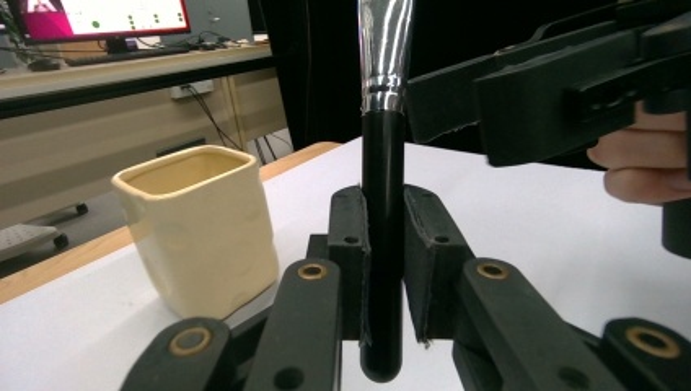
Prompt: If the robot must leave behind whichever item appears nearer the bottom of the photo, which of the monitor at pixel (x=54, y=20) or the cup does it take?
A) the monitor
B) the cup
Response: A

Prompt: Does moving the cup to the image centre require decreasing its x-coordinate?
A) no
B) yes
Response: A

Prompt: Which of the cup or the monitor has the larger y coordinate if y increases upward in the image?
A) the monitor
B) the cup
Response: A

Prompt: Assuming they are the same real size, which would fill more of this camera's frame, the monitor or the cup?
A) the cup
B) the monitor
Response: A

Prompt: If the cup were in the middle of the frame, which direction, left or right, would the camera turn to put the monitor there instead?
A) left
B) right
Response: A

